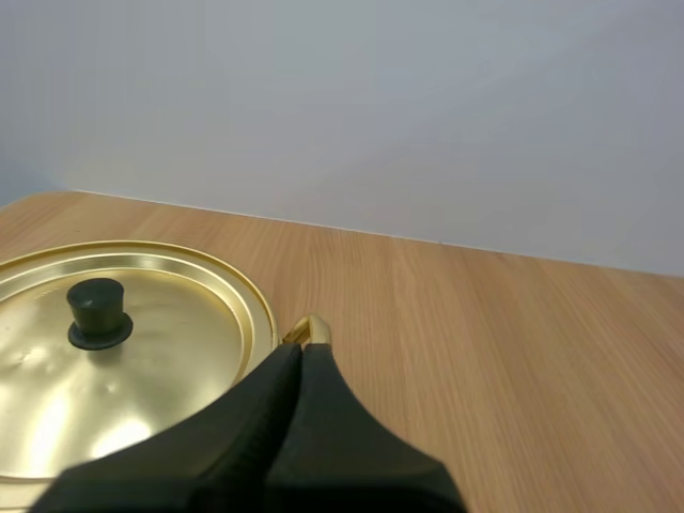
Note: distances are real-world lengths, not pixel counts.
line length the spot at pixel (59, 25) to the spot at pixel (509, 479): 53 centimeters
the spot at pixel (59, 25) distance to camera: 39 centimeters
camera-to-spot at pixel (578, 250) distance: 50 centimeters
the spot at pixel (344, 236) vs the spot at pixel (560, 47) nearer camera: the spot at pixel (560, 47)
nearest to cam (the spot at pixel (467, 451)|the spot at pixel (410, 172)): the spot at pixel (467, 451)
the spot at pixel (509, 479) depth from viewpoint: 25 centimeters
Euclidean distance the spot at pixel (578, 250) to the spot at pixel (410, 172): 23 centimeters
